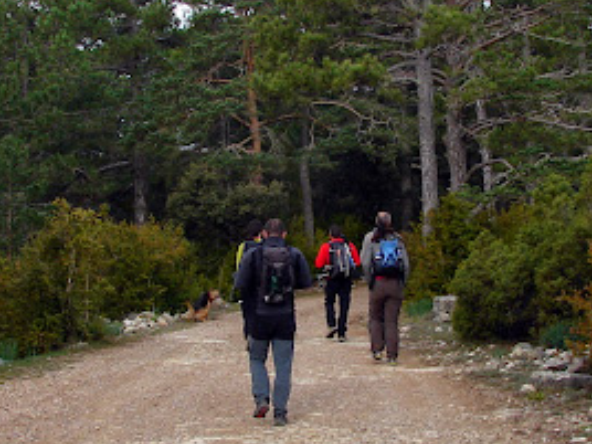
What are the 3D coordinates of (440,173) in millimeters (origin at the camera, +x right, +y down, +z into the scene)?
(6458, -2177, 47114)

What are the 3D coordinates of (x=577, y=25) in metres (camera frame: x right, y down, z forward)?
(8.03, -5.61, 30.06)

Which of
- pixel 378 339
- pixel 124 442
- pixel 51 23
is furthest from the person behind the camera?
pixel 51 23

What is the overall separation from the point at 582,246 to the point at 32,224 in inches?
848

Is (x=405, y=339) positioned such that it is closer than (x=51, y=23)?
Yes

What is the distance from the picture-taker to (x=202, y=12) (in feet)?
135

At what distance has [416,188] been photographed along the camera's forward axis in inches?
1876

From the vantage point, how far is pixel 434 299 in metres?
18.3

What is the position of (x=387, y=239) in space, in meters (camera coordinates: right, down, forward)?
(1.07, 0.20, 12.33)

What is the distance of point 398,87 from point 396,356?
19.0 m

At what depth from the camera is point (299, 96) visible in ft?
86.7

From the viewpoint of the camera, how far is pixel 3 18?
31.7 m

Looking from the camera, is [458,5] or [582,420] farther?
[458,5]

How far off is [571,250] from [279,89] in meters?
14.0

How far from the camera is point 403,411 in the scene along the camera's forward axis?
9.29 meters

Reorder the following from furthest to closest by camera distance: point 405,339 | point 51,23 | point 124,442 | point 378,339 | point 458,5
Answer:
point 51,23 → point 458,5 → point 405,339 → point 378,339 → point 124,442

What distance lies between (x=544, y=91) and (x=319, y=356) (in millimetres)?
15786

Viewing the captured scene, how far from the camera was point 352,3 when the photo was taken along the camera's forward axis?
2557cm

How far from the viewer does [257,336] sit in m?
8.95

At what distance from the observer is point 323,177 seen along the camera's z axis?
46115 millimetres

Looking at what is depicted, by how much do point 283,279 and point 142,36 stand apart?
104 feet

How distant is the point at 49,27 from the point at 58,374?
78.9ft

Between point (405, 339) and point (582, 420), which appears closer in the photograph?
point (582, 420)
